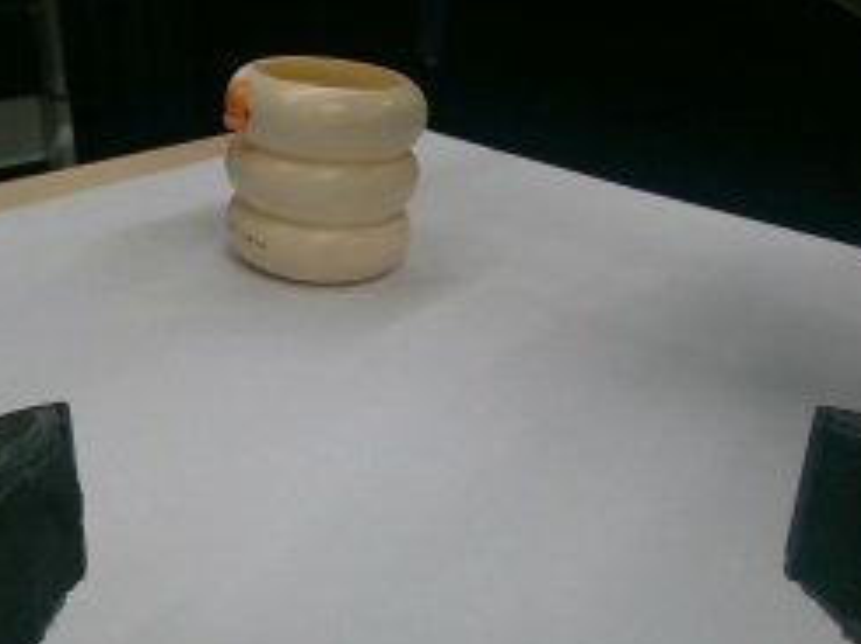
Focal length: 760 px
> Quick one: is the cup under 0.06 m wide? Return a boolean.
False
> Range to the cup? Reply in plain English.
Measured from the camera, the cup is 0.352 m away.
